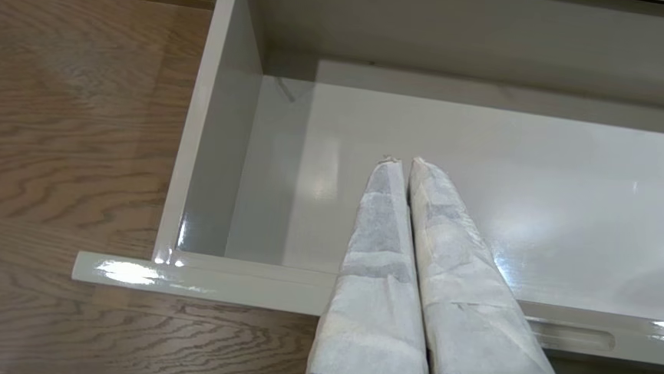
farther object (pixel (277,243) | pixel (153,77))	Pixel (153,77)
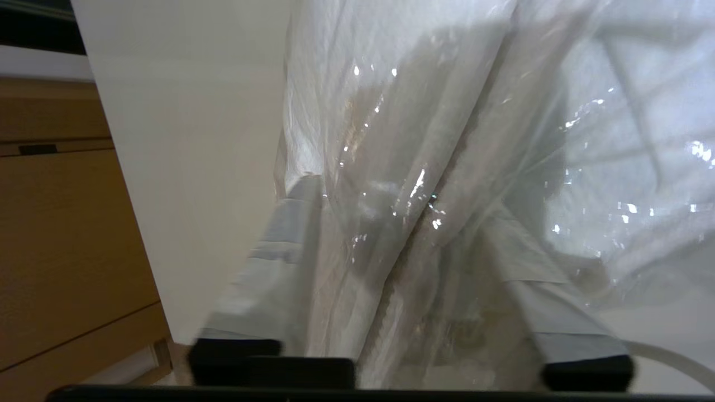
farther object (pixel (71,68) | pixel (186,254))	Pixel (71,68)
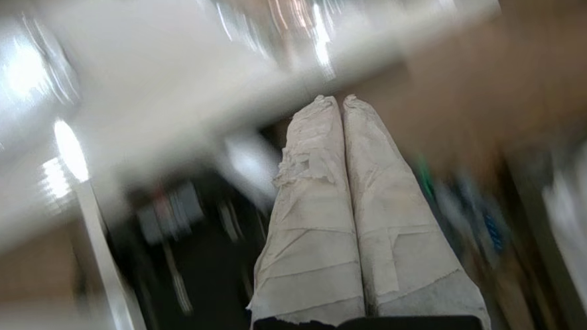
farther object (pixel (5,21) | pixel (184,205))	Pixel (184,205)
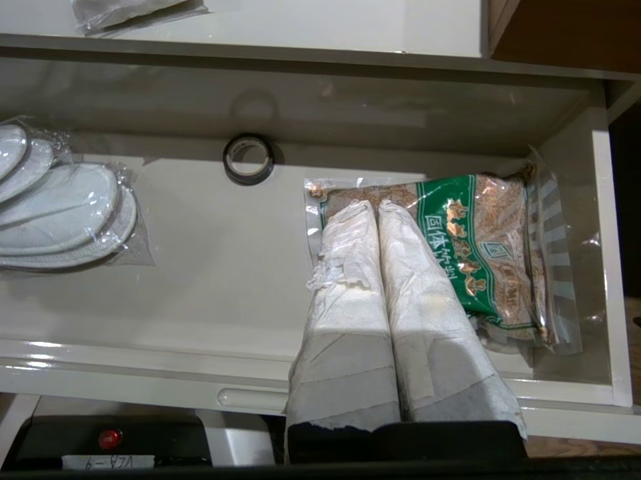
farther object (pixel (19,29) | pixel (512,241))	Pixel (512,241)
